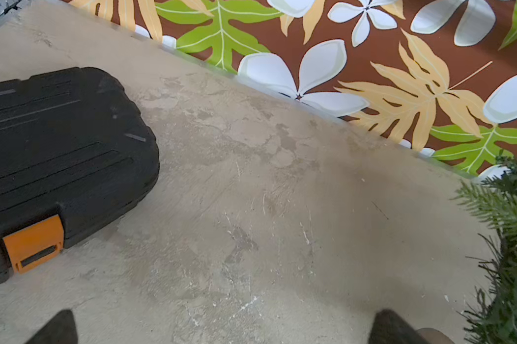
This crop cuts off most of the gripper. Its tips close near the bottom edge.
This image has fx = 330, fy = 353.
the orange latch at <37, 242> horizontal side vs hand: left
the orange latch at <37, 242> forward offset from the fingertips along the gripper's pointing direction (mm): 122
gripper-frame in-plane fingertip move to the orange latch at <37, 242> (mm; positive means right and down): -138, 80
